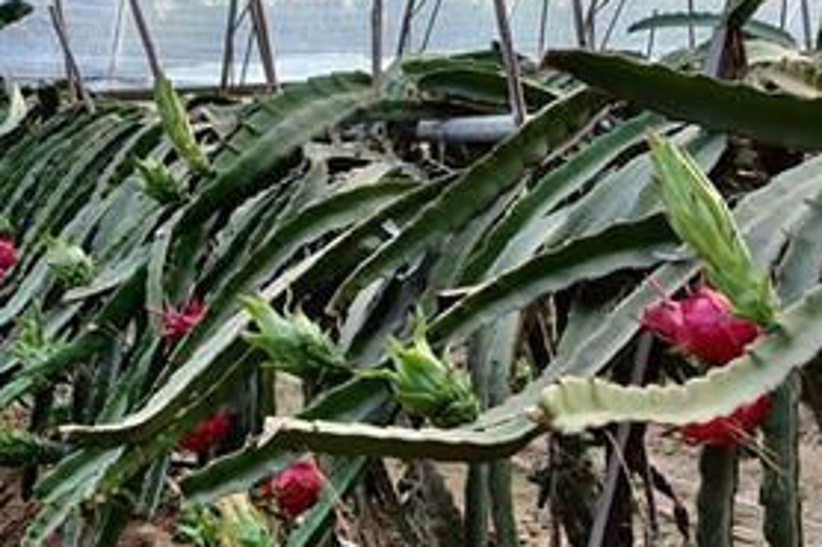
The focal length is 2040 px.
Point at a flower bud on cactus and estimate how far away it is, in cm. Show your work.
Position in the image: (711, 235)
Edges: (651, 140), (770, 323)
Apparent span = sqrt((770 - 651)**2 + (323 - 140)**2) = 218 px
Real span ~ 18.9 cm
Depth = focal length * real span / apparent span = 2040 * 18.9 / 218 = 176.9 cm
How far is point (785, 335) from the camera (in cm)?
177.6
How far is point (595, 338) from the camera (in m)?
2.204
